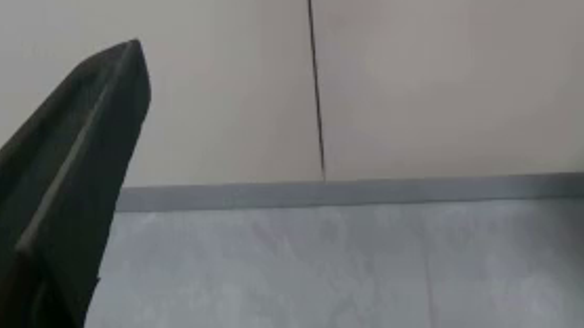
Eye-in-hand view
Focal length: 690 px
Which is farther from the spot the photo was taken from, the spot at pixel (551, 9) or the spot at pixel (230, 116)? My answer is the spot at pixel (230, 116).
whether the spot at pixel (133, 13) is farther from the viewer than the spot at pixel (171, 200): No.
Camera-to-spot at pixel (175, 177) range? It's 84.8 centimeters away.
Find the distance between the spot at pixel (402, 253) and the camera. I'd estimate 92.2 centimeters.
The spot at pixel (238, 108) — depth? About 76.2 centimeters.
